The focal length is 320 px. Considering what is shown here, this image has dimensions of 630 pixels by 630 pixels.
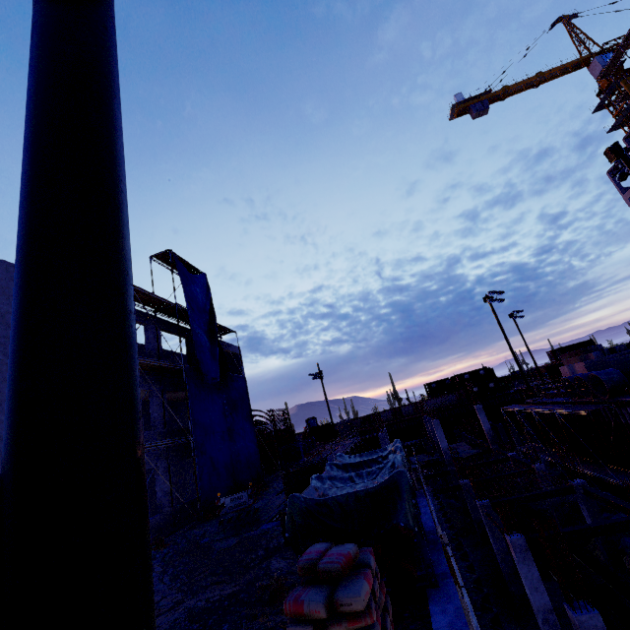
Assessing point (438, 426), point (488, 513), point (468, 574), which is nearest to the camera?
point (468, 574)

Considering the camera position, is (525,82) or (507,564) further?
(525,82)

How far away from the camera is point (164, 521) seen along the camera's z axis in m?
15.7

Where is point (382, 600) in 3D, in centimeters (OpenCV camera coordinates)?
(90, 383, 422)

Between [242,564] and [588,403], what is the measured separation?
2388cm

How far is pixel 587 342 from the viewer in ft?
198

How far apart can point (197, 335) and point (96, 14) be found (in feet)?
65.1

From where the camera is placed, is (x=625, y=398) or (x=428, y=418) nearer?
(x=625, y=398)

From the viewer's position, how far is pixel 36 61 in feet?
4.27

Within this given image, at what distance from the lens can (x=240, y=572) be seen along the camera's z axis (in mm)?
8227

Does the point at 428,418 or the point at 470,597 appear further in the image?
the point at 428,418

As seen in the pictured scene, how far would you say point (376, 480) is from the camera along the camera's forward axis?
7219 mm

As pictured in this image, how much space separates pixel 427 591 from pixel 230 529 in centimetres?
974

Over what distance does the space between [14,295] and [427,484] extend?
45.0 m

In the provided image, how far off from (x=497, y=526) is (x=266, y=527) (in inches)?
459

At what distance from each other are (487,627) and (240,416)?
20.5 m

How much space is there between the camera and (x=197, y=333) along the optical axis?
20.2 m

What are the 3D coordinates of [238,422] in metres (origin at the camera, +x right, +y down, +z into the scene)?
(-5.42, 7.65, 22.36)

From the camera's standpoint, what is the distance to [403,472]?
230 inches

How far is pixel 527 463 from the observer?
23125 millimetres

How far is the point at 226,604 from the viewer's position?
648 centimetres

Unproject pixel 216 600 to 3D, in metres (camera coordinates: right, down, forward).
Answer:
(-2.09, 6.04, 6.66)

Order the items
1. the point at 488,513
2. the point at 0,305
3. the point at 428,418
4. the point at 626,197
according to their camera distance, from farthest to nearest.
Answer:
the point at 626,197 > the point at 428,418 > the point at 488,513 > the point at 0,305
